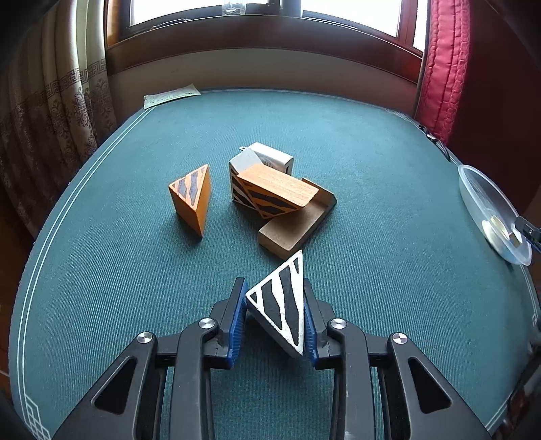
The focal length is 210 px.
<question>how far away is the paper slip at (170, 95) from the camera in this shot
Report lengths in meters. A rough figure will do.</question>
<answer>0.40 meters</answer>
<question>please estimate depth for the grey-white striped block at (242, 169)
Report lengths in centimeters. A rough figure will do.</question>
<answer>16 centimeters</answer>
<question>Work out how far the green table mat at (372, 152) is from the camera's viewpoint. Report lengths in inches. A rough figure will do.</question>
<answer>11 inches</answer>
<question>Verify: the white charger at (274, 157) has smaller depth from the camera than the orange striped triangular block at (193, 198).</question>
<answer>no</answer>
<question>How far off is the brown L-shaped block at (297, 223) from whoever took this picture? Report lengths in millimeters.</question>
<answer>154 millimeters</answer>
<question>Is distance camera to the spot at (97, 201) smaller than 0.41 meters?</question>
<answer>yes</answer>
